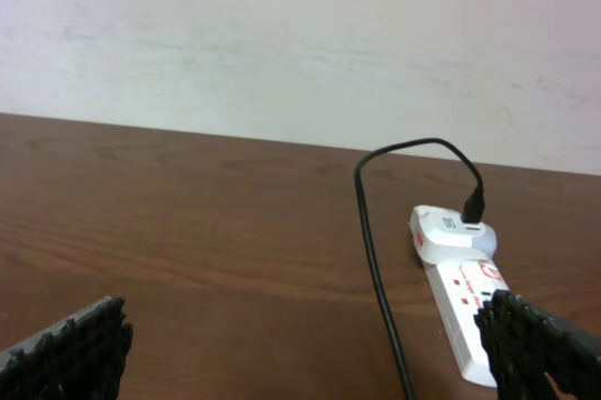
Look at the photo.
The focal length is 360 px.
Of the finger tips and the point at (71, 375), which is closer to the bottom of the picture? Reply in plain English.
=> The point at (71, 375) is nearer the bottom of the picture than the finger tips.
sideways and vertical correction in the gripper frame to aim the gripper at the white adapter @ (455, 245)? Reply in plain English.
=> You'd move 14.4 cm to the right and 10.2 cm down.
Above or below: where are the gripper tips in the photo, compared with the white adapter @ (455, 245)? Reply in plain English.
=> In the photo, the gripper tips are below the white adapter @ (455, 245).
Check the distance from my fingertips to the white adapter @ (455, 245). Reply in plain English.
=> The gap is 27.2 cm.
